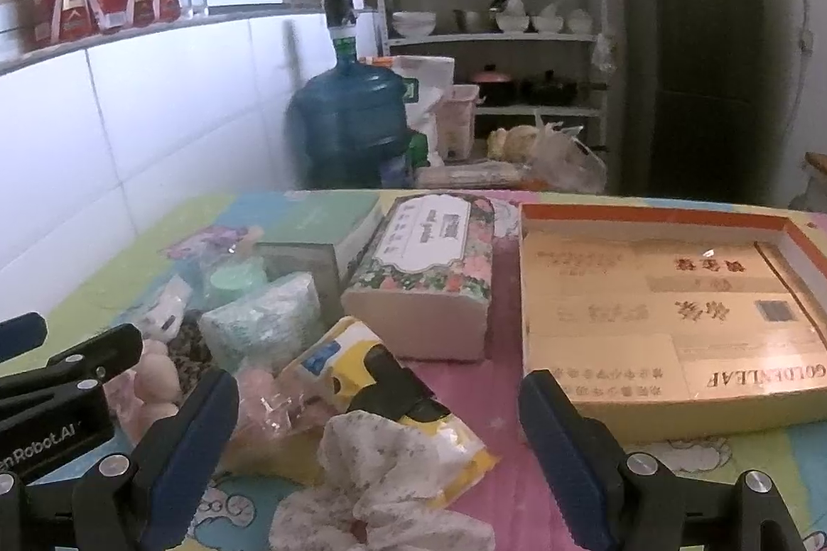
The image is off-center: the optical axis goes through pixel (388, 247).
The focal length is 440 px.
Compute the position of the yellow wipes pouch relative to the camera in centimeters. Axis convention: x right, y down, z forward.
(0.4, 6.3, 19.0)
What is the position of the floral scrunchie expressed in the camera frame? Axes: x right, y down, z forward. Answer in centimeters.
(0.1, 10.4, 13.3)
